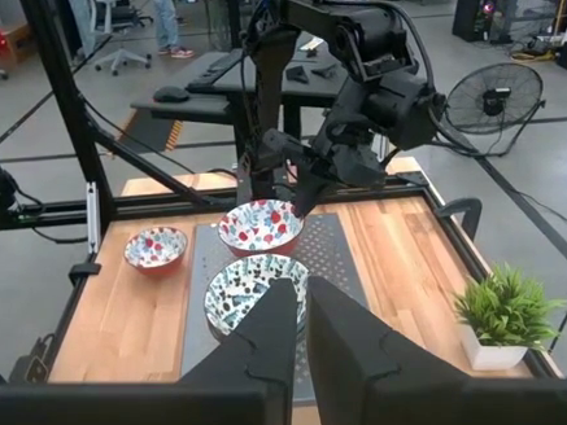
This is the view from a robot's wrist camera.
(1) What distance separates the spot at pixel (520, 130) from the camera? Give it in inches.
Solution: 116.9 inches.
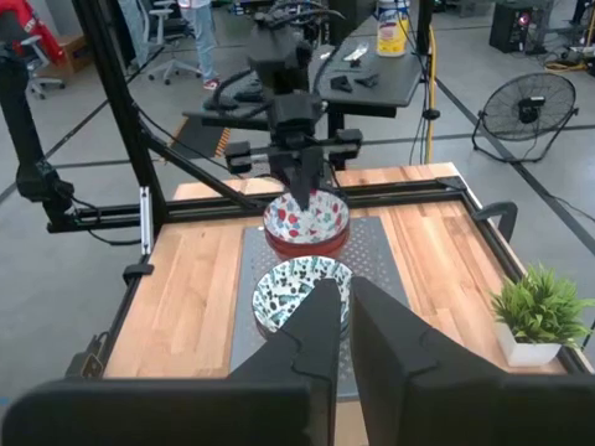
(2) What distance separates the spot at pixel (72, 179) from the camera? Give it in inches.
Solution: 117.3 inches.
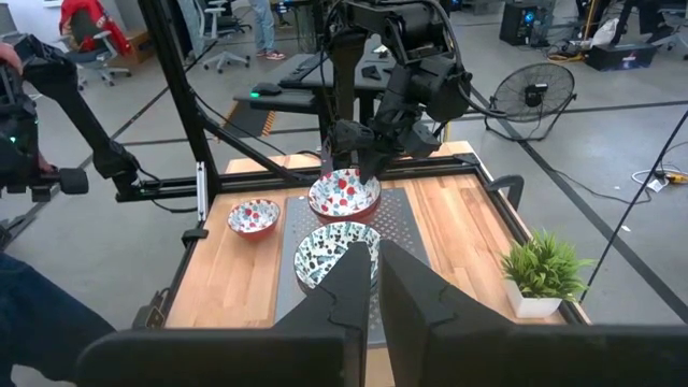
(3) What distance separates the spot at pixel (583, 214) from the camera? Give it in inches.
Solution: 80.0 inches.
